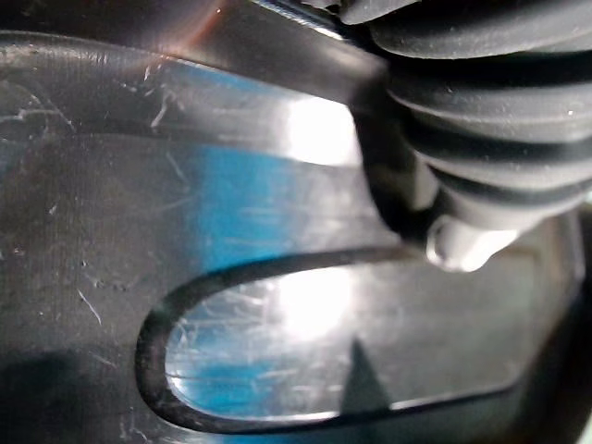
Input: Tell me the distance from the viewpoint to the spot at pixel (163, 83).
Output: The camera is 6.9 centimeters from the spot at pixel (163, 83).
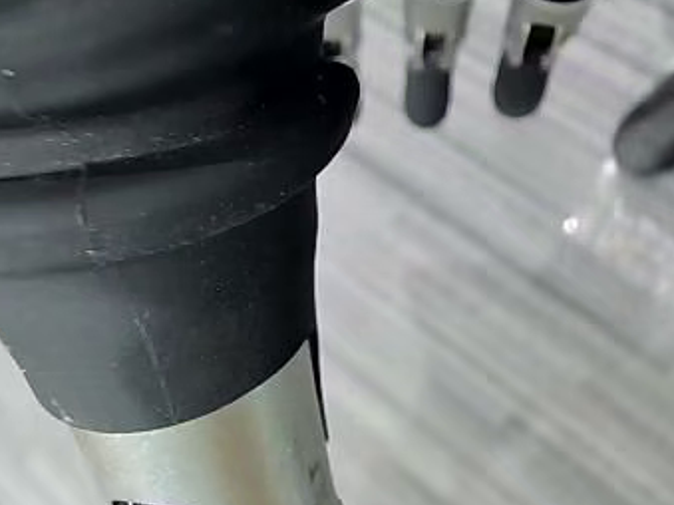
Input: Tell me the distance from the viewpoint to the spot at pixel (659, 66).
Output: The camera is 52.6 centimeters from the spot at pixel (659, 66).
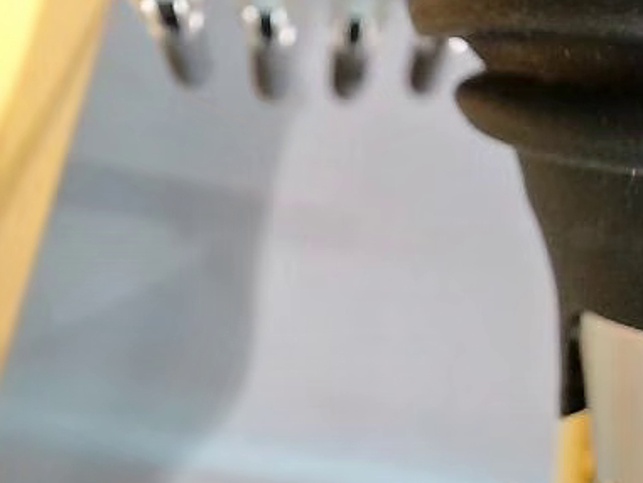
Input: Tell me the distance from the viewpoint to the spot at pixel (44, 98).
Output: The camera is 39.3 centimeters from the spot at pixel (44, 98).
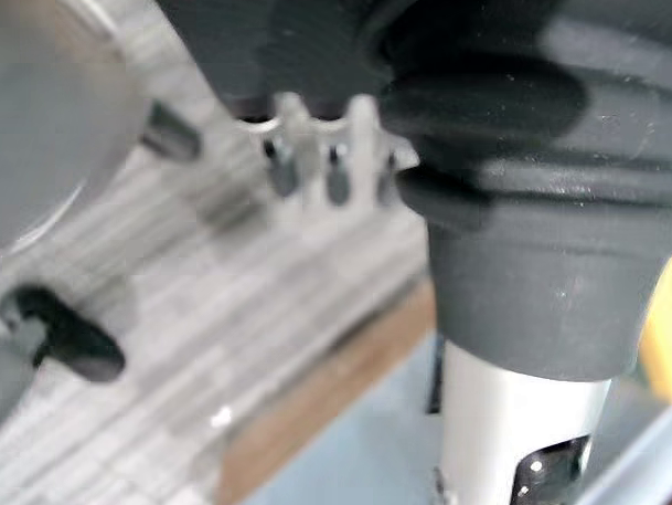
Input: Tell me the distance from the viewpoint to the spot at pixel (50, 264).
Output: The camera is 51.7 centimeters from the spot at pixel (50, 264).
